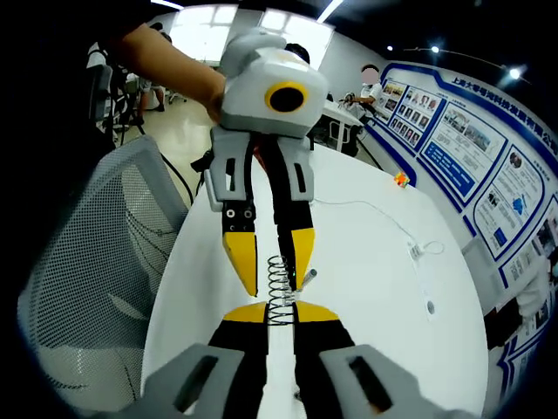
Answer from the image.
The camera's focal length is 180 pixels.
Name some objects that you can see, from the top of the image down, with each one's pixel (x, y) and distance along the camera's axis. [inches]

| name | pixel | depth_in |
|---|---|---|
| blue white wall poster | [391, 94] | 108.8 |
| white desk | [333, 110] | 71.6 |
| blue white wall poster | [416, 111] | 83.6 |
| colorful puzzle cube | [402, 180] | 30.0 |
| white desk | [366, 275] | 13.4 |

